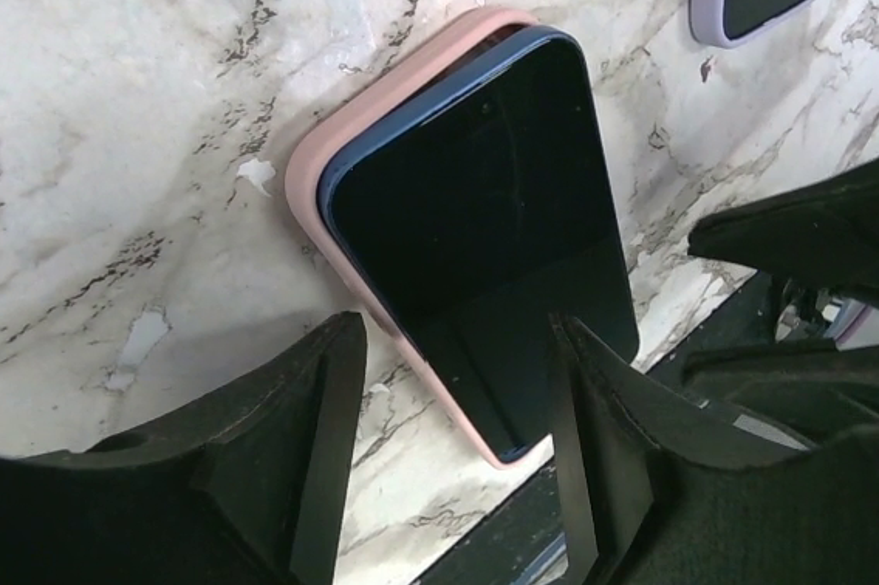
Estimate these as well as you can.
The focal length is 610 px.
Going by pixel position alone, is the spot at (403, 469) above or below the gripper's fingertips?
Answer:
Below.
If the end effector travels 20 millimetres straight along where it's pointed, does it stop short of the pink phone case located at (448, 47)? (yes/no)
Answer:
Yes.
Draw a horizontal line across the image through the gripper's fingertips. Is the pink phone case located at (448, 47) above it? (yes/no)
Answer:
Yes.
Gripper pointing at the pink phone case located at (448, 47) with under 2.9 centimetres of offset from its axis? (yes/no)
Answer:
No.
